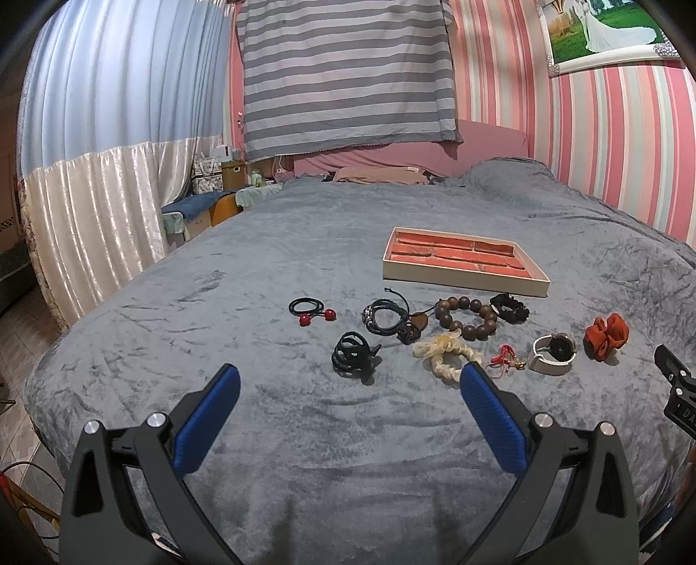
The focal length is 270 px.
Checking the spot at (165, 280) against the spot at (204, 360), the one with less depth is the spot at (204, 360).
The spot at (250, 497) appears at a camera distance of 15.5 centimeters.
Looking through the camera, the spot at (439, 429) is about 21.2 centimeters away.
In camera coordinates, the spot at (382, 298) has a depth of 43.1 centimeters.
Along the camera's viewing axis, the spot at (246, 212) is 111.5 centimeters out.
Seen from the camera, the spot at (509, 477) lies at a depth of 15.2 centimeters.
